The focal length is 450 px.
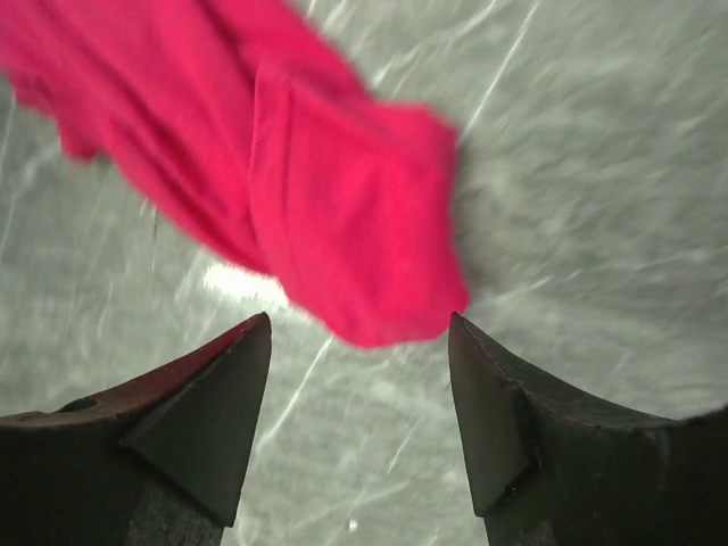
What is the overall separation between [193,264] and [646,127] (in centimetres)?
27.8

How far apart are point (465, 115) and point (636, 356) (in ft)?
0.526

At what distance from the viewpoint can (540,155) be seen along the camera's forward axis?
0.779ft

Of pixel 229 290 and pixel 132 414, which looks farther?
pixel 229 290

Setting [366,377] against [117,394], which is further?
[366,377]

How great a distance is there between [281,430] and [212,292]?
10.4cm

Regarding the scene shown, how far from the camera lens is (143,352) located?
1.057 ft

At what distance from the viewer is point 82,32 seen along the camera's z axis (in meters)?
0.253

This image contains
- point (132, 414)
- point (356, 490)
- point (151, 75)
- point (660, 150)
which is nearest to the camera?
point (132, 414)

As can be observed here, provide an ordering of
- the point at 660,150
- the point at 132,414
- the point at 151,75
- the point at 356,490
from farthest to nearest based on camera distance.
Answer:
the point at 356,490, the point at 151,75, the point at 660,150, the point at 132,414

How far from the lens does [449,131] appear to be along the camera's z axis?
237 millimetres

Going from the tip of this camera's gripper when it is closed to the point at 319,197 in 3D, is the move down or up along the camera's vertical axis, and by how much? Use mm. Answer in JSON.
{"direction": "up", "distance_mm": 57}

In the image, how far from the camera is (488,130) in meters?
0.242

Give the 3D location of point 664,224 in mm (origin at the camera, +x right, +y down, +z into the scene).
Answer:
(150, -24, 227)

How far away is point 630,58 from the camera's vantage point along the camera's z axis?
0.723 feet

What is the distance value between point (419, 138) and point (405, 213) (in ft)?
0.124

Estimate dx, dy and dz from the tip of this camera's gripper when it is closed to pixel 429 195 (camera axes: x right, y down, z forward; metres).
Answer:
(0.033, -0.056, 0.073)

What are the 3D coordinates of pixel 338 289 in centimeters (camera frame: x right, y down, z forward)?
(-1.9, 1.0, 23.9)

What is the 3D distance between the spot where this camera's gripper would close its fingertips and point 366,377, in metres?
0.140

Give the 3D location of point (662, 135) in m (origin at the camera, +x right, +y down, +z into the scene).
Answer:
(0.145, -0.068, 0.222)

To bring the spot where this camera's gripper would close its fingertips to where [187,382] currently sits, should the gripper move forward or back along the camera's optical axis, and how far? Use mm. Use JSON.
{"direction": "back", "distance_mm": 61}

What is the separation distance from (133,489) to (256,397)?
6.7cm

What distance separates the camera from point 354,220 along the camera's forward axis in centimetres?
23.3

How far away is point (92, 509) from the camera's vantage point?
2.38 inches

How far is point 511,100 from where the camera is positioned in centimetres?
23.7

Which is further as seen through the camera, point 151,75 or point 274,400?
point 274,400

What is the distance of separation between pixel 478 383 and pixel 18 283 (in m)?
0.384
